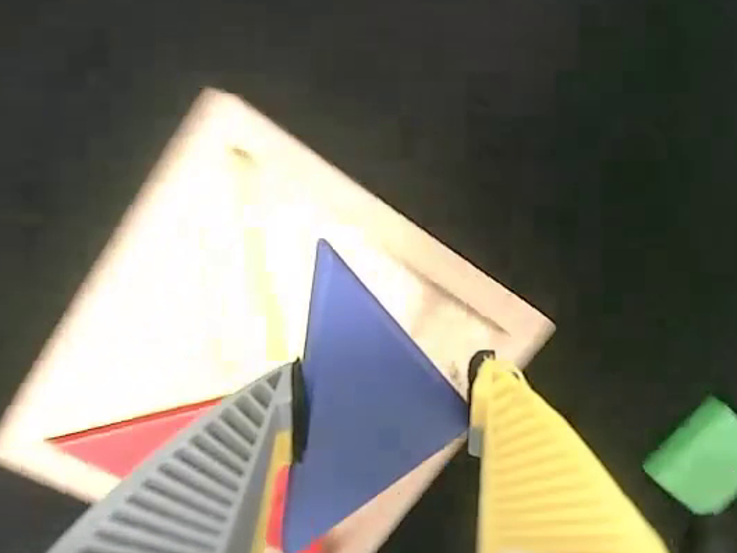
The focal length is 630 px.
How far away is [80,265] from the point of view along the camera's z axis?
16.7cm

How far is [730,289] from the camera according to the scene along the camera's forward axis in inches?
8.39

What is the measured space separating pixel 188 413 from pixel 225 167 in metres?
0.070

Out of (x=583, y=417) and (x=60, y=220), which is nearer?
(x=60, y=220)

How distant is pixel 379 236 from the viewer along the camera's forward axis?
7.04 inches

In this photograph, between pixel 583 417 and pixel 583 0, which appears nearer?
pixel 583 0

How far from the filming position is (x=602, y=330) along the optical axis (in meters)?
0.204

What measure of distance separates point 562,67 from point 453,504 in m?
0.141

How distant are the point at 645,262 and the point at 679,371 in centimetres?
4.1

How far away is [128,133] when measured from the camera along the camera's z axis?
16.1 cm

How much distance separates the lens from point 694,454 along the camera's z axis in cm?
21.6

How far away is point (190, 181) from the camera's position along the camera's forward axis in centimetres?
16.5

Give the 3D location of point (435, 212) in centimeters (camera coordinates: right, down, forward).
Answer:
(1.9, -1.8, 18.4)

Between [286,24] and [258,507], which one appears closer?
[258,507]

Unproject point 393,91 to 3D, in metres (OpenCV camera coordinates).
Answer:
(0.007, -0.050, 0.173)

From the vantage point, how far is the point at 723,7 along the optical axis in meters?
0.189

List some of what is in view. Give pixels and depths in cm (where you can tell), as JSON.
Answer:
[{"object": "dark blue triangle", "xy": [361, 406]}, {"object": "red triangle", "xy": [133, 435], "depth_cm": 17.7}, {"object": "tray", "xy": [202, 265], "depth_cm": 17.0}]

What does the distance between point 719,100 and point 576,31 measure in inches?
2.00
